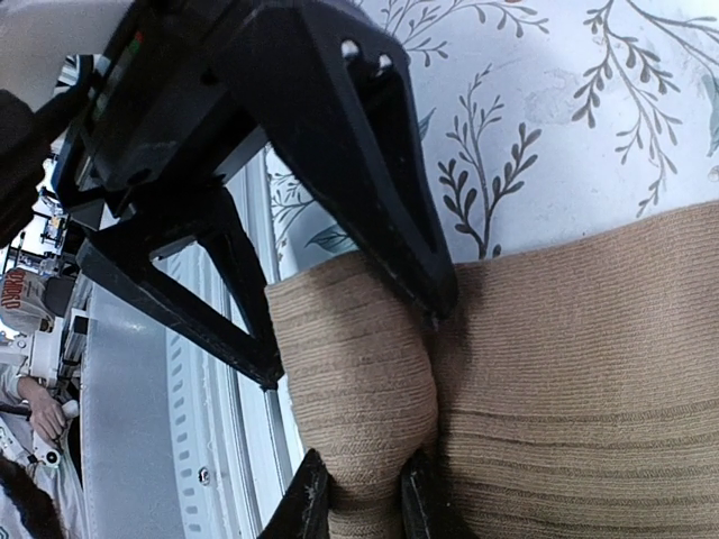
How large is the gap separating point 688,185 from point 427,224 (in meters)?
0.07

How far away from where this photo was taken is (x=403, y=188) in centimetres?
9.8

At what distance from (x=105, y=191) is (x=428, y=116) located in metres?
0.12

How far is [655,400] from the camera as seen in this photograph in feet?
0.20

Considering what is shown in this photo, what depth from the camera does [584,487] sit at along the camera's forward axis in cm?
6.6

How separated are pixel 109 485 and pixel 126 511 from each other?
7.4cm

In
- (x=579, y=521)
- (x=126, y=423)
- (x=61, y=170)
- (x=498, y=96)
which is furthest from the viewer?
(x=126, y=423)

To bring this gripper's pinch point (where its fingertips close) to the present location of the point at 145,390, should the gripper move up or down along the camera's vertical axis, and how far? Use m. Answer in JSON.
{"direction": "down", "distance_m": 0.043}

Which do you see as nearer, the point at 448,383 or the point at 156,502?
the point at 448,383

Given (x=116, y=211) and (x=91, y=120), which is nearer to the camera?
(x=91, y=120)

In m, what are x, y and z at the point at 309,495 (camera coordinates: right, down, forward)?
(-0.011, 0.047, 0.069)

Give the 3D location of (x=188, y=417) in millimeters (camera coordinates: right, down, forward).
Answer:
(-102, 88, 197)

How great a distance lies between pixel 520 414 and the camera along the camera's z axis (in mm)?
82

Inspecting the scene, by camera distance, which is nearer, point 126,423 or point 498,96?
point 498,96

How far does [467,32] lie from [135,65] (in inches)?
4.93

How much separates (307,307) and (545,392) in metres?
0.06

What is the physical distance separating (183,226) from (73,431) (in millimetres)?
816

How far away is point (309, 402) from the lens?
0.09 m

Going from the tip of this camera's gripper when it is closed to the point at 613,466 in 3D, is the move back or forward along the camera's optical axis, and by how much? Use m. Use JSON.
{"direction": "back", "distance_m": 0.030}

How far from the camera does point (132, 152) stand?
0.253ft

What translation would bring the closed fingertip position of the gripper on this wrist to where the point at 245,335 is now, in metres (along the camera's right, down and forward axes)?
(-0.040, -0.030, 0.028)

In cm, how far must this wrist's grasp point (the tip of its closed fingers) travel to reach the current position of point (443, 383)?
3.0

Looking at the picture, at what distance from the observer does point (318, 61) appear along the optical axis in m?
0.06

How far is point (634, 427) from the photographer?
6.4 centimetres

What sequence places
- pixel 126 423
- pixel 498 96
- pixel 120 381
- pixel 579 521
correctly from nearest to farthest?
pixel 579 521, pixel 498 96, pixel 126 423, pixel 120 381

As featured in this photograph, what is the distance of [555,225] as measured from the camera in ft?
0.31

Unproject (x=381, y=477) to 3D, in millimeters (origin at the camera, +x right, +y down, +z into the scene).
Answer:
(4, 47, 76)
